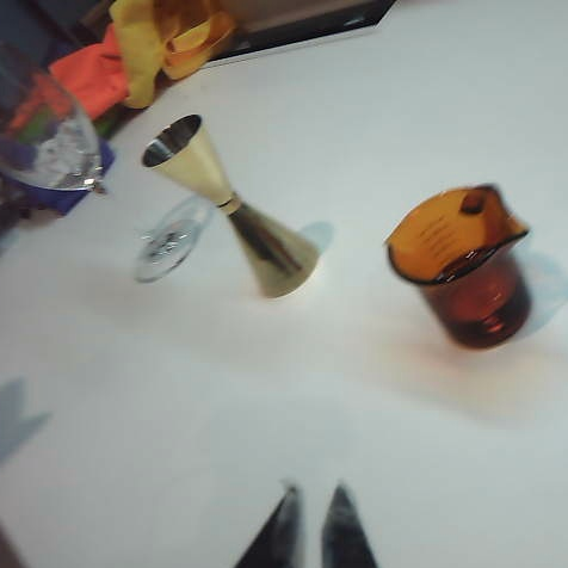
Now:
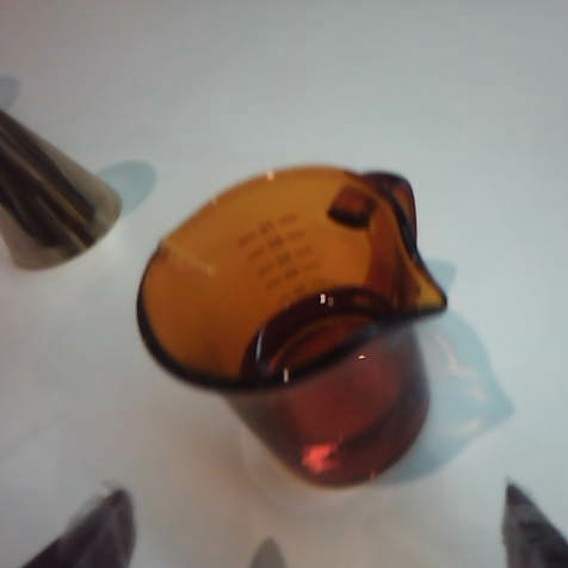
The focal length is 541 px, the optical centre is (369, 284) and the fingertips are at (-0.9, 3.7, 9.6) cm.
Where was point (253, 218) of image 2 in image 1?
[425, 221]
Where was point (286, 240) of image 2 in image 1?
[440, 230]
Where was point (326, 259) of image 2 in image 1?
[461, 236]
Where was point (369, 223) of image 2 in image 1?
[481, 210]
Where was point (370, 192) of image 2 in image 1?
[481, 193]
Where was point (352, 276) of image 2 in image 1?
[476, 241]
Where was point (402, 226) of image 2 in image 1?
[500, 203]
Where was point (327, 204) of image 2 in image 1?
[458, 207]
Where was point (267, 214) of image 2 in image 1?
[431, 218]
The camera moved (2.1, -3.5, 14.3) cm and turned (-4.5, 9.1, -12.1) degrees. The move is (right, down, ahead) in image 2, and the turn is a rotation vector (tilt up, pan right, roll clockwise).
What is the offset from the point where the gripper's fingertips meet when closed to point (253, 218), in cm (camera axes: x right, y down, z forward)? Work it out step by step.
In image 1: (425, 221)
Lens distortion: small
Without the rotation = (425, 221) rotated by (4.5, -9.1, 12.1) degrees = (356, 182)
Disparity in x = 356 - 253 = 103 px
Pixels from centre = 356 - 369 = -13 px
Depth = (focal length * move right - pixels from centre * move ahead) / disparity = (541 * 2.1 - (-13) * 14.3) / 103 = (1136.1 - (-185.9)) / 103 = 1322 / 103 = 12.8 cm
Right of the camera = (x - centre x) * depth / focal length = (253 - 369) * 12.8 / 541 = -2.7 cm
Down from the camera = (y - centre y) * depth / focal length = (218 - 284) * 12.8 / 541 = -1.6 cm
From the fingertips = (right, down, depth) - fingertips = (-2.7, -1.6, 12.8) - (-0.9, 3.7, 9.6) = (-1.8, -5.3, 3.2) cm
Would the fingertips close on that exact spot? no
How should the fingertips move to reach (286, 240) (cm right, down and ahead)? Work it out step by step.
In image 1: (440, 230)
Lens distortion: small
Without the rotation = (440, 230) rotated by (4.5, -9.1, 12.1) degrees = (369, 195)
Disparity in x = 369 - 286 = 83 px
Pixels from centre = 369 - 369 = 0 px
Depth = (focal length * move right - pixels from centre * move ahead) / disparity = (541 * 2.1 - 0 * 14.3) / 83 = (1136.1 - 0) / 83 = 1136.1 / 83 = 13.7 cm
Right of the camera = (x - centre x) * depth / focal length = (286 - 369) * 13.7 / 541 = -2.1 cm
Down from the camera = (y - centre y) * depth / focal length = (240 - 284) * 13.7 / 541 = -1.1 cm
From the fingertips = (right, down, depth) - fingertips = (-2.1, -1.1, 13.7) - (-0.9, 3.7, 9.6) = (-1.2, -4.8, 4.1) cm
Would the fingertips close on that exact spot? no
